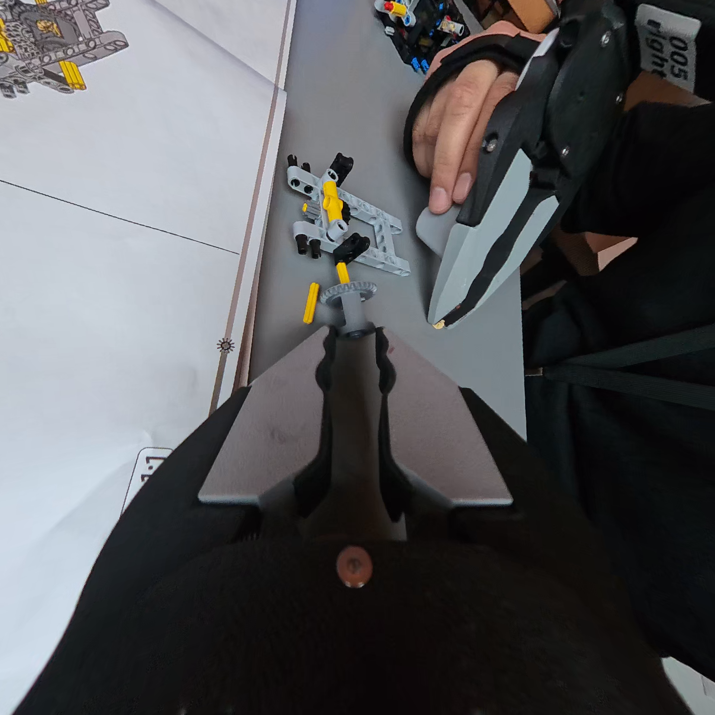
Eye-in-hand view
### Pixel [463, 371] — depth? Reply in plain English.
0.217 meters, roughly.

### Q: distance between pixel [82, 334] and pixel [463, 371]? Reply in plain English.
Around 0.206 meters, point to point.

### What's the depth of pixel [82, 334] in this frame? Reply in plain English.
About 0.101 meters.

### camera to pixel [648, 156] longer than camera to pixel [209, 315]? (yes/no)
Yes

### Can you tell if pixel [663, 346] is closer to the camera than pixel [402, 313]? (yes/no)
No

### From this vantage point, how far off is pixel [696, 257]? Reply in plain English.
Its depth is about 0.236 meters.

